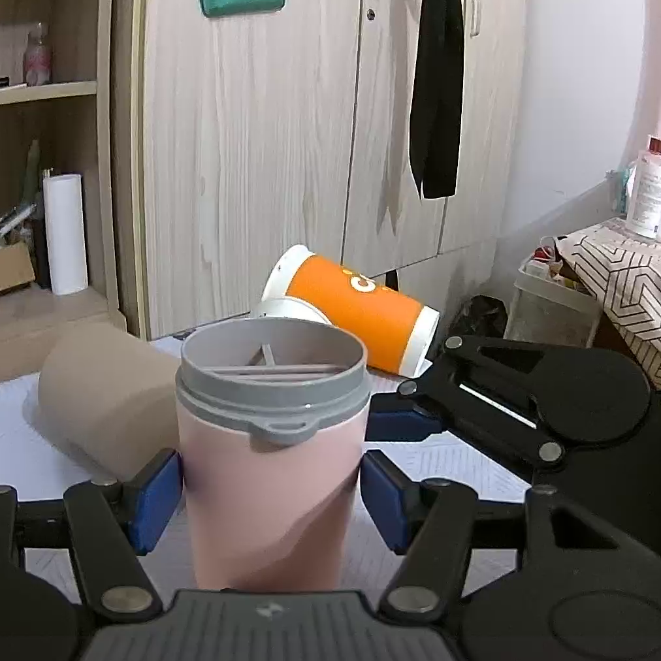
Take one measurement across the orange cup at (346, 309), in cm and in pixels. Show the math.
True size ~ 14.0 cm
Endpoints: (271, 273), (427, 349)
Size in pixels = sqrt((427 - 271)**2 + (349 - 273)**2) = 174 px
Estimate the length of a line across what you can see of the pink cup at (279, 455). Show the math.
True size ~ 5.1 cm
Endpoints: (181, 455), (361, 455)
Size in pixels = 361 - 181 = 180 px
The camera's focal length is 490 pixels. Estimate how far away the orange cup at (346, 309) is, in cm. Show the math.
Depth = focal length * true size / size in pixels = 490 * 14.0 / 174 = 39.4 cm
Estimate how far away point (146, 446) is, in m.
0.226
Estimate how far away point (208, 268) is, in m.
0.700
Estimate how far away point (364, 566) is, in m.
0.227
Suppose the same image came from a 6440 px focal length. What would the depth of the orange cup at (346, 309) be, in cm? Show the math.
Depth = focal length * true size / size in pixels = 6440 * 14.0 / 174 = 518.2 cm
